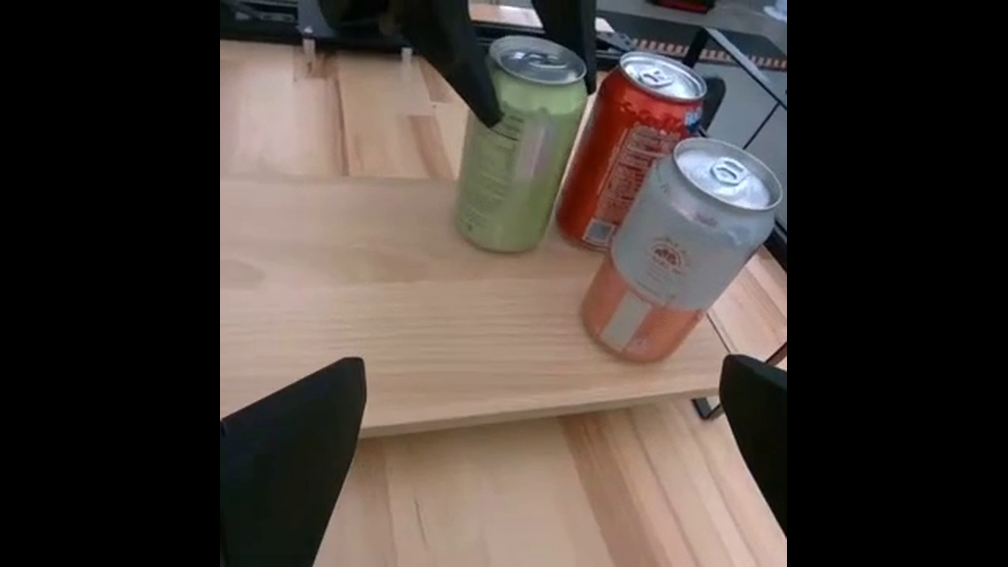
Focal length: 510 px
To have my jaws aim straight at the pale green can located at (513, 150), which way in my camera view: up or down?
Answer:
up
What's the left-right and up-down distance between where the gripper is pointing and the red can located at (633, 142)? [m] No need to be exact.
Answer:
right 0.07 m; up 0.03 m
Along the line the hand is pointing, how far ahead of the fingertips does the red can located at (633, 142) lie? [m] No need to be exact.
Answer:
0.22 m
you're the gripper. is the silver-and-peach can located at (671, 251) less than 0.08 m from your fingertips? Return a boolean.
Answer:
false
